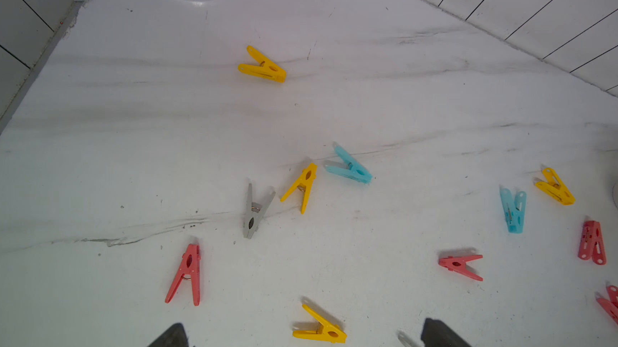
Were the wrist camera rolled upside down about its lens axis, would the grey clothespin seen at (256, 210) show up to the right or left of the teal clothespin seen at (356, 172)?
right
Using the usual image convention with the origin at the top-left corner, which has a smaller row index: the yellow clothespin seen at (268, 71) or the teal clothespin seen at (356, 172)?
the yellow clothespin
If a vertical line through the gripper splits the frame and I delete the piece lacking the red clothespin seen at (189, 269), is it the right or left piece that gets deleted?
right
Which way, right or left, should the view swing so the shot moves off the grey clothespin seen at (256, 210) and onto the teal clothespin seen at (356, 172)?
right
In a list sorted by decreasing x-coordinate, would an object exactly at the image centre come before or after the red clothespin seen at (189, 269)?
before
